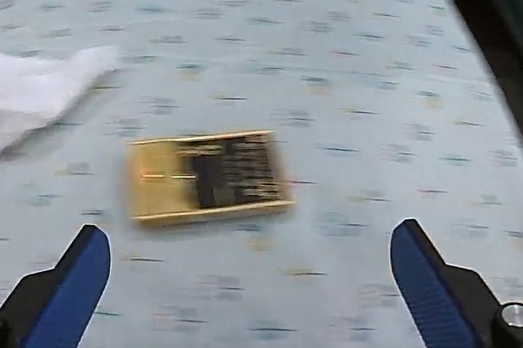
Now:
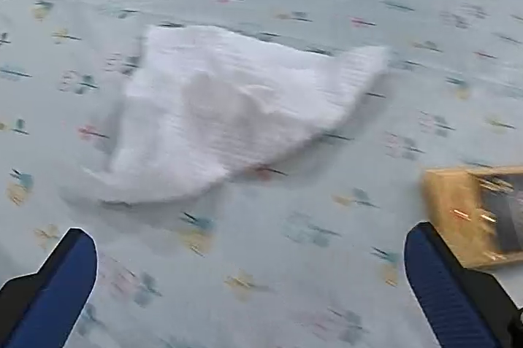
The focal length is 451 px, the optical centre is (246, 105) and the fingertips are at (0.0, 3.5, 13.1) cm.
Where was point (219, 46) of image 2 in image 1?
out of view
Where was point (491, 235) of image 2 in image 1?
[187, 194]
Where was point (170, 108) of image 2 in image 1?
out of view
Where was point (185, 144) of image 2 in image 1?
out of view
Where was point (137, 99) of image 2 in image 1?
out of view
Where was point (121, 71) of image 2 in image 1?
out of view
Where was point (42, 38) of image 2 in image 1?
out of view
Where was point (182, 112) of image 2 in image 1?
out of view
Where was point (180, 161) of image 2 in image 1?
out of view
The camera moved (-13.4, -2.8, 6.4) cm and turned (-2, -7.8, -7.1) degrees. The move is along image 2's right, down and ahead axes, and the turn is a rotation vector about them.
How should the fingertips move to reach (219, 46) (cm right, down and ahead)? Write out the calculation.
In image 1: out of view, so can't triangulate
Estimated depth ≈ 26.3 cm
Right of the camera = (x - centre x) * depth / focal length = (219 - 246) * 26.3 / 451 = -1.6 cm
Down from the camera = (y - centre y) * depth / focal length = (46 - 105) * 26.3 / 451 = -3.4 cm
Offset = (right, down, depth) - fingertips = (-1.6, -3.4, 26.3) - (0.0, 3.5, 13.1) = (-1.6, -6.9, 13.2) cm
Between the fingers? no
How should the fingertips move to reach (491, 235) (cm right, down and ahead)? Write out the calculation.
In image 1: (187, 194)
Lens distortion: too large to triangulate
Estimated depth ≈ 20.4 cm
Right of the camera ≈ 12.8 cm
Down from the camera ≈ 6.8 cm
Offset = (right, down, depth) - fingertips = (12.8, 6.8, 20.4) - (0.0, 3.5, 13.1) = (12.8, 3.3, 7.3) cm
Between the fingers? no
